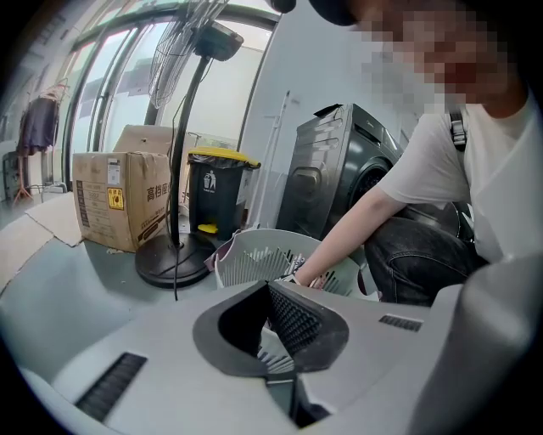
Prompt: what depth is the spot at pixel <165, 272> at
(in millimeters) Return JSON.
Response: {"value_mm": 395}

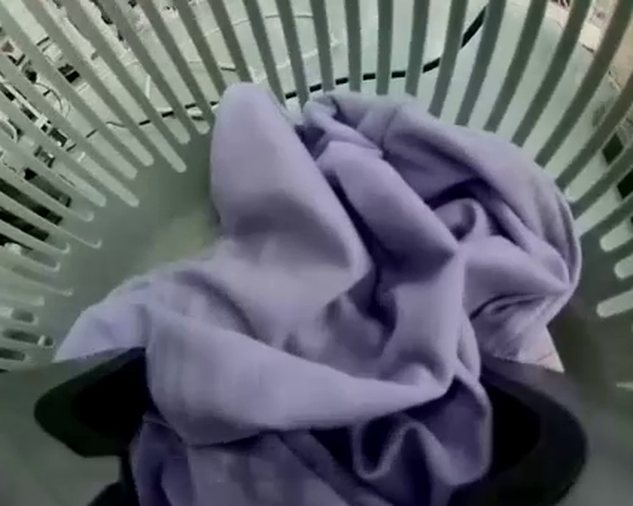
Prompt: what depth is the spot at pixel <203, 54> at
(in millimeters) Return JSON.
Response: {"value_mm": 75}

